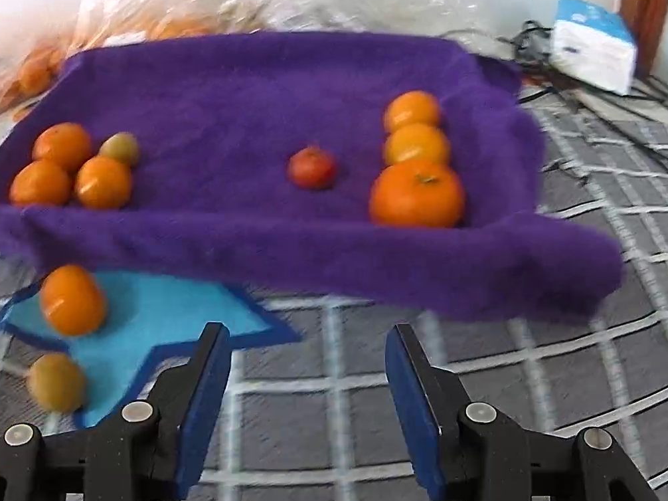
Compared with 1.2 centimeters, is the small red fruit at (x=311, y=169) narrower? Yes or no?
No.
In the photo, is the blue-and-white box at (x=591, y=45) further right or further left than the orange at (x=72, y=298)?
Right.
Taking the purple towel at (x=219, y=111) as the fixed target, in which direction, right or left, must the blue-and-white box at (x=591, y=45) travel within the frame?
Left.
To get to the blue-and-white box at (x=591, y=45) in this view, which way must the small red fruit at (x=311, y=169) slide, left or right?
Right.
